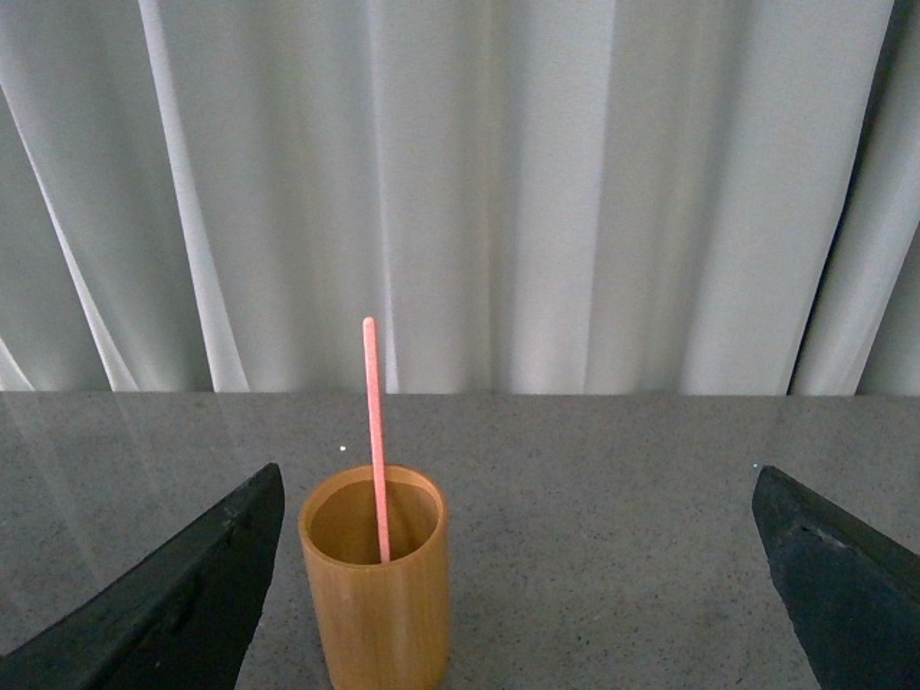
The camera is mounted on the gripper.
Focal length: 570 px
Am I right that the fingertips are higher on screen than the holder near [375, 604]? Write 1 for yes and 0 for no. 1
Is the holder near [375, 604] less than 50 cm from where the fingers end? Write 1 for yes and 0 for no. 1
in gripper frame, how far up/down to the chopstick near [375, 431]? down: 14.2 cm
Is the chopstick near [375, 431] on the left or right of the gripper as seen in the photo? left
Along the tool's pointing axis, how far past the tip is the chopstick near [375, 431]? approximately 19.6 cm
